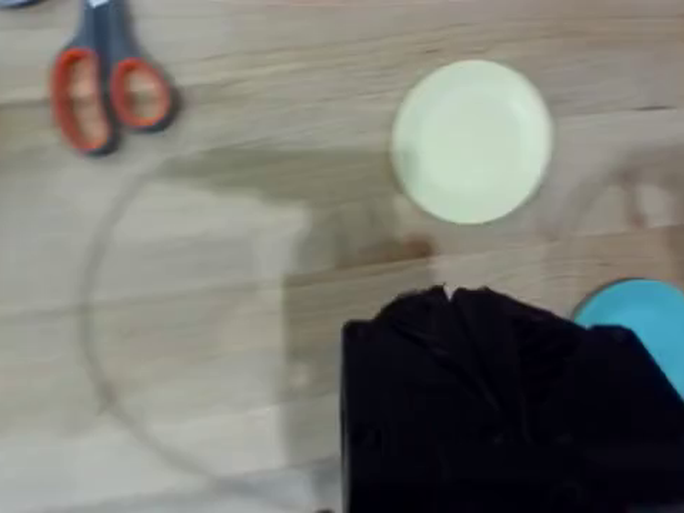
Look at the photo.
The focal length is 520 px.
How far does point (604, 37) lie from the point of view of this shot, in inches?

15.3 inches

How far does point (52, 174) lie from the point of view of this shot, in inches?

13.7 inches

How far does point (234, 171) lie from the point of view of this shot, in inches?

14.3 inches

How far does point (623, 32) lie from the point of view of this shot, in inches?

15.3 inches

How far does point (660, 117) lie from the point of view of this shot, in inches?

15.6 inches

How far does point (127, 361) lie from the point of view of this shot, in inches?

14.2 inches

